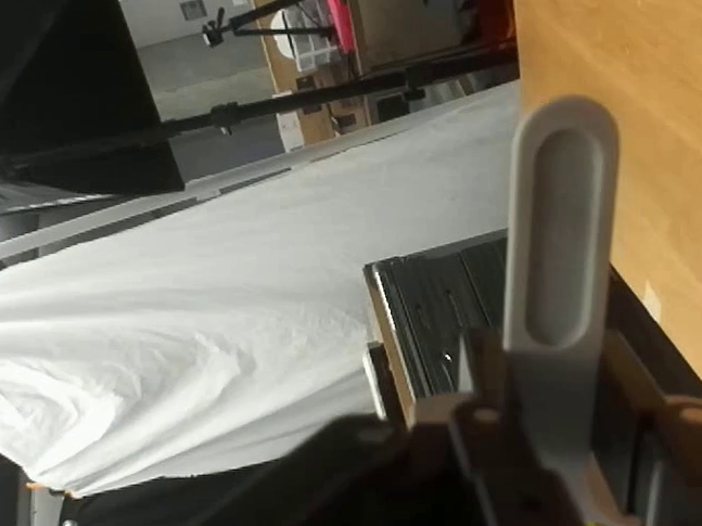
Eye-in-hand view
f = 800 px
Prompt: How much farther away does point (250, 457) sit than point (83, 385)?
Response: 0.40 meters.

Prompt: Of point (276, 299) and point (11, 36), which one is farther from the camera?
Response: Point (276, 299).

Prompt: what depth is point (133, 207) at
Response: 1.98 meters.

